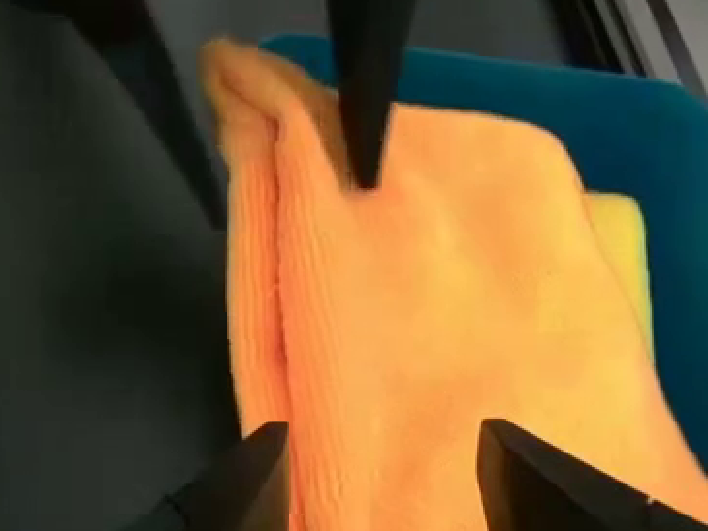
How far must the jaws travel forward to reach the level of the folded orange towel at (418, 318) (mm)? 67 mm
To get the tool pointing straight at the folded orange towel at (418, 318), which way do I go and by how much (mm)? Right 15 mm / up 1 mm
